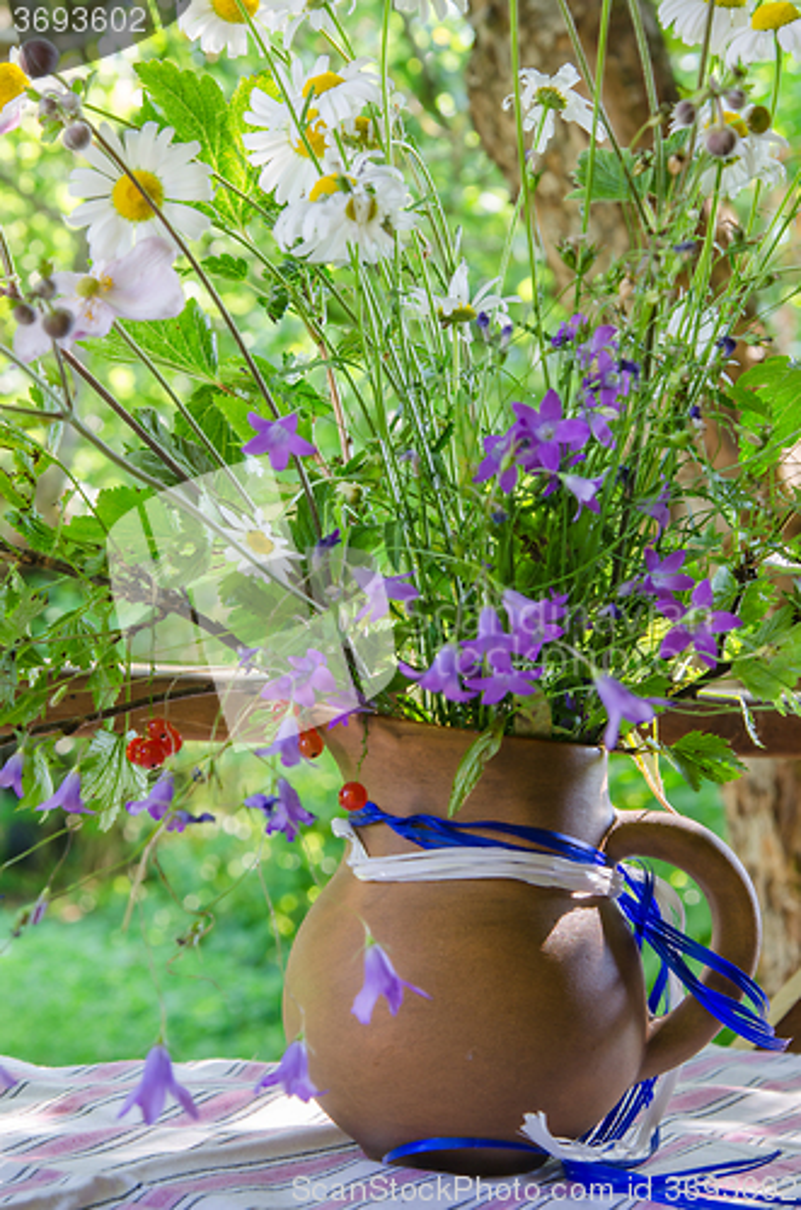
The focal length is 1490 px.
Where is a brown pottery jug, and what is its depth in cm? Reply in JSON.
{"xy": [497, 957], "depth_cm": 66.4}
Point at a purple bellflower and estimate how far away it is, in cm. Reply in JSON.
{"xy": [695, 625], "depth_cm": 62.3}
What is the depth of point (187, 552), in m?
0.68
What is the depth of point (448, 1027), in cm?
65.7
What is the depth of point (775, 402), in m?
0.71
